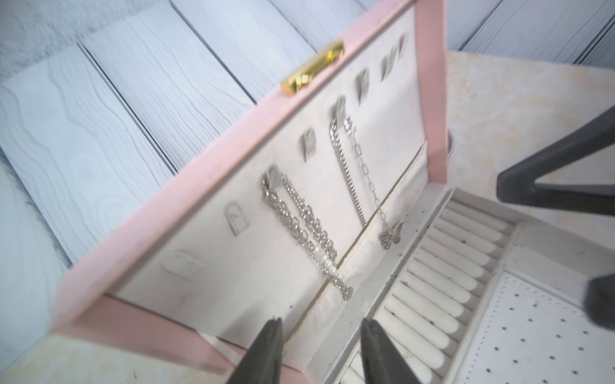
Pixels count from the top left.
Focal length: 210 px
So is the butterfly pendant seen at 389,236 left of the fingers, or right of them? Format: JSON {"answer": "right"}
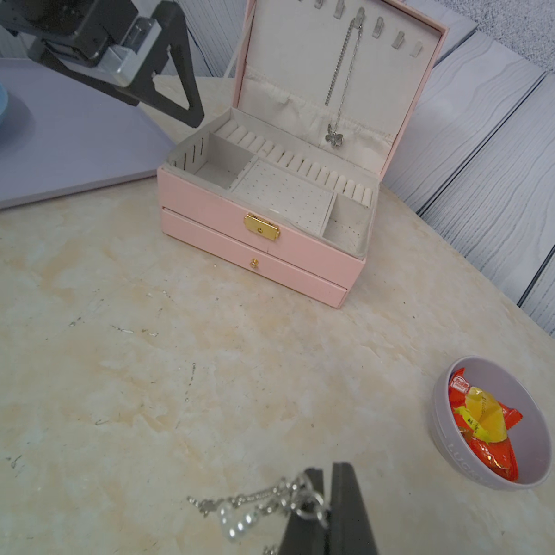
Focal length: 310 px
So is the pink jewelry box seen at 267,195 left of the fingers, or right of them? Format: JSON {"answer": "left"}
